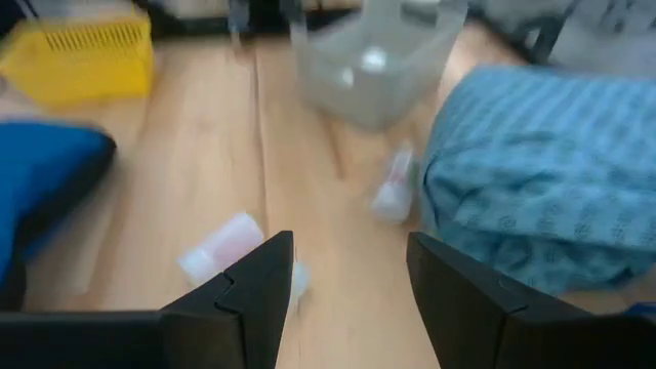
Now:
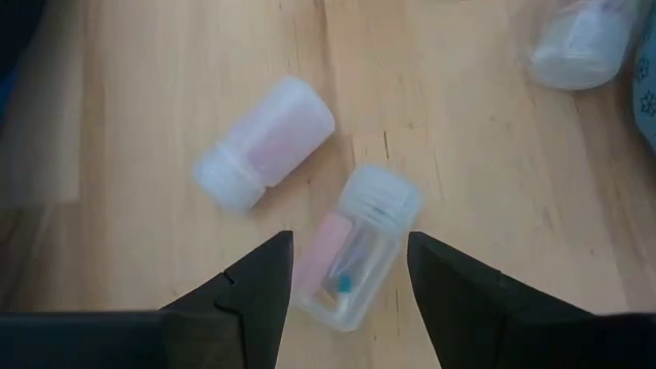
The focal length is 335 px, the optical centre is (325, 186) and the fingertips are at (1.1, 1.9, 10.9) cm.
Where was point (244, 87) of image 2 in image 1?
[213, 223]
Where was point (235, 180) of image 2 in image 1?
[203, 266]
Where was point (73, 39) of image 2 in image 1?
[110, 197]
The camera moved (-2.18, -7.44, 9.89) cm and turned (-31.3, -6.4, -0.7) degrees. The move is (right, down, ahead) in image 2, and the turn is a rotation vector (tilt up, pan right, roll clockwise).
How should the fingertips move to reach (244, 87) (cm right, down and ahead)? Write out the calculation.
In image 1: (213, 223)
Lens distortion: small
With the camera's turn undone = (213, 223) rotated by (31.3, 6.4, 0.7) degrees = (246, 30)
Disparity in y = 30 - 87 = -57 px
Pixels from centre = 30 - 186 = -156 px
Depth = (focal length * move down - pixels from centre * move ahead) / disparity = (335 * (-7.44) - (-156) * 9.89) / (-57) = (-2492.4 - (-1542.84)) / (-57) = -949.56 / (-57) = 16.7 cm
Right of the camera = (x - centre x) * depth / focal length = (244 - 325) * 16.7 / 335 = -4.0 cm
Down from the camera = (y - centre y) * depth / focal length = (87 - 186) * 16.7 / 335 = -4.9 cm
Offset = (right, down, depth) - fingertips = (-4.0, -4.9, 16.7) - (1.1, 1.9, 10.9) = (-5.1, -6.8, 5.8) cm
Between the fingers? no
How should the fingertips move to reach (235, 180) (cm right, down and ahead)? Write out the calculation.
In image 1: (203, 266)
Lens distortion: small
With the camera's turn undone = (203, 266) rotated by (31.3, 6.4, 0.7) degrees = (243, 77)
Disparity in y = 77 - 180 = -103 px
Pixels from centre = 77 - 186 = -109 px
Depth = (focal length * move down - pixels from centre * move ahead) / disparity = (335 * (-7.44) - (-109) * 9.89) / (-103) = (-2492.4 - (-1078.01)) / (-103) = -1414.39 / (-103) = 13.7 cm
Right of the camera = (x - centre x) * depth / focal length = (235 - 325) * 13.7 / 335 = -3.7 cm
Down from the camera = (y - centre y) * depth / focal length = (180 - 186) * 13.7 / 335 = -0.2 cm
Offset = (right, down, depth) - fingertips = (-3.7, -0.2, 13.7) - (1.1, 1.9, 10.9) = (-4.8, -2.1, 2.8) cm
Between the fingers? no
